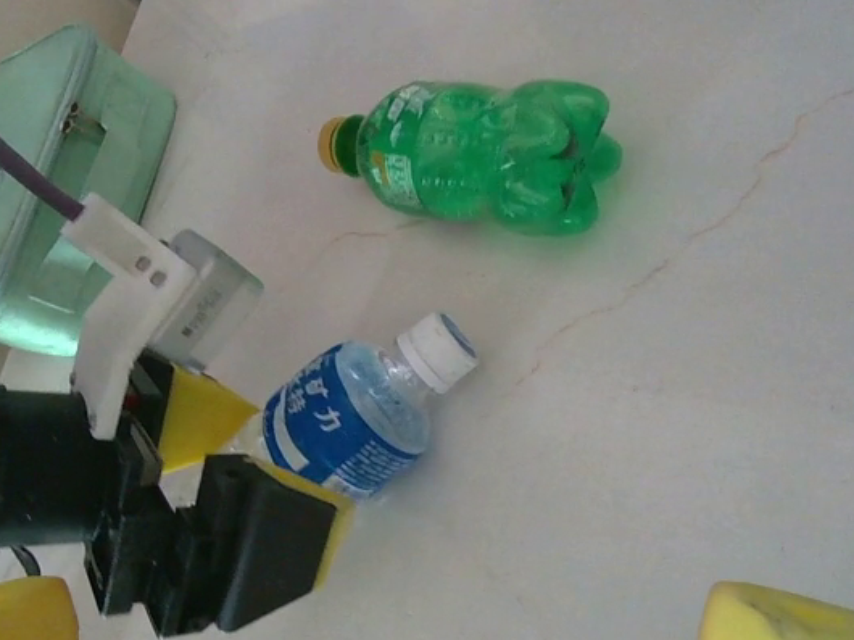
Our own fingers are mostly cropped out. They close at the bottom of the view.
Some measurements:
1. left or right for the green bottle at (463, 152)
right
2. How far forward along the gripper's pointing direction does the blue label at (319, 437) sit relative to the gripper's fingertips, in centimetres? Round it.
15 centimetres
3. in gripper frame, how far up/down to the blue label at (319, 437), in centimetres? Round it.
down: 6 centimetres
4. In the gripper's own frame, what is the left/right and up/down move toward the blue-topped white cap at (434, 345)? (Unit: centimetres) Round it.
right: 2 centimetres; down: 3 centimetres
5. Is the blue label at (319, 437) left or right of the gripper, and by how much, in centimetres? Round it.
left: 3 centimetres
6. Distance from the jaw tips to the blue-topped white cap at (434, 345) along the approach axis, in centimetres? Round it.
18 centimetres
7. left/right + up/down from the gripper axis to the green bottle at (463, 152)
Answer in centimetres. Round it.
right: 3 centimetres; up: 4 centimetres
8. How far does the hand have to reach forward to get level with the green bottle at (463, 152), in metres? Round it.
0.21 metres
